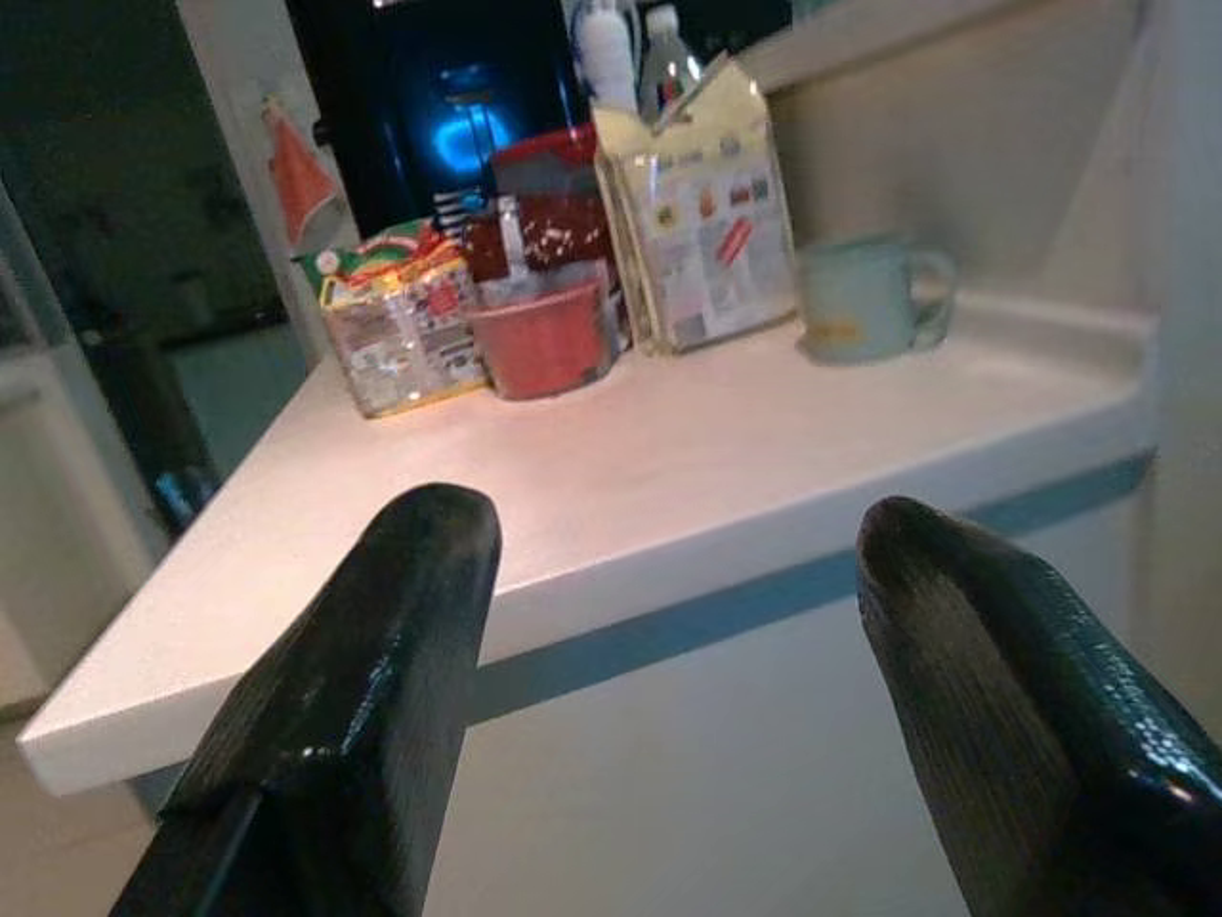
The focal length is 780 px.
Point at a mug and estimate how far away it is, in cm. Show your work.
Location: (863, 314)
Edges: (801, 301), (954, 297)
Size in pixels = √((954 - 801)² + (301 - 297)²) = 153 px
Real size ≈ 10.6 cm
Depth = focal length · real size / size in pixels = 780 · 10.6 / 153 = 54.0 cm
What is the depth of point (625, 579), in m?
0.378
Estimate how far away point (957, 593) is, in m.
0.077
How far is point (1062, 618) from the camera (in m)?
0.069
